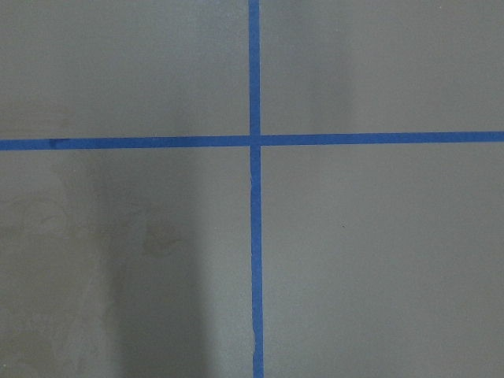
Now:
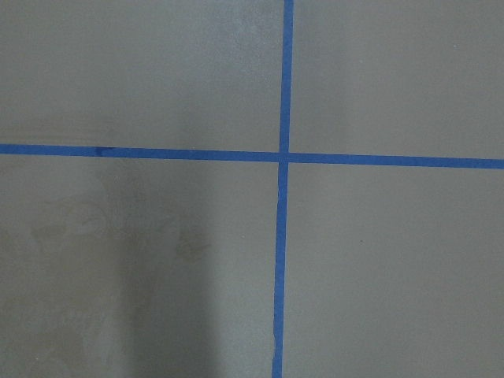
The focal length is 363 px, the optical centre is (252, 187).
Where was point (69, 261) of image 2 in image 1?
[30, 262]
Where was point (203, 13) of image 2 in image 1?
out of view
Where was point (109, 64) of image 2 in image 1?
[57, 46]
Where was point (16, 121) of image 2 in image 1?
out of view
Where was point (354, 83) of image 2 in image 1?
[329, 55]
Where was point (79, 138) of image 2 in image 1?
[31, 129]
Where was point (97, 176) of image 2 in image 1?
[53, 170]
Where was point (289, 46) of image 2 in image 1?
[256, 17]
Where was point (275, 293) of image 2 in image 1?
[252, 286]
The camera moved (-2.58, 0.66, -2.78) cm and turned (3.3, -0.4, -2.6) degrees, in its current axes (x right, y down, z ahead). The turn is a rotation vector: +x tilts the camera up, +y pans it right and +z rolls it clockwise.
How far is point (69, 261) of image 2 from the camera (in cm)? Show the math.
In image 1: (30, 262)
Lens distortion: small
Without the rotation = (30, 262) rotated by (-3.3, 0.4, 2.6) degrees = (27, 273)
Disparity in x = 27 − 69 = -42 px
Pixels from centre = 27 − 252 = -225 px
Depth = (focal length × move right − pixels from centre × move ahead) / disparity = (363 × (-2.58) − (-225) × (-2.78)) / (-42) = (-936.54 − 625.5) / (-42) = -1562.04 / (-42) = 37.2 cm
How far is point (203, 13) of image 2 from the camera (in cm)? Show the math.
In image 1: out of view, so can't triangulate
Depth by eye ≈ 37.7 cm
